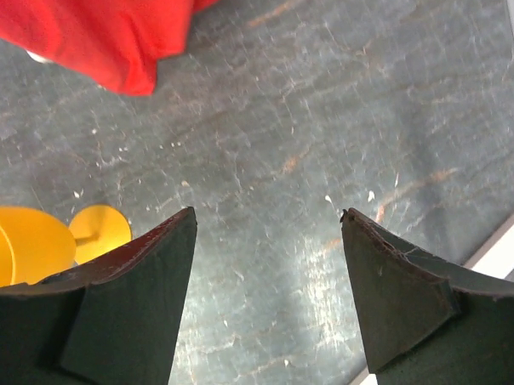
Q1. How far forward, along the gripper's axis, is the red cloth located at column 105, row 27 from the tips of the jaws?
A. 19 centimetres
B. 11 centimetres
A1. A

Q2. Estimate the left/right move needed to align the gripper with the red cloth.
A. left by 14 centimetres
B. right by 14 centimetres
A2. A

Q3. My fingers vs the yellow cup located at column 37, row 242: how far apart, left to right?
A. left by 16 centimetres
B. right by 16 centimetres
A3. A

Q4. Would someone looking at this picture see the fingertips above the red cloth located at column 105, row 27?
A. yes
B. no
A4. B

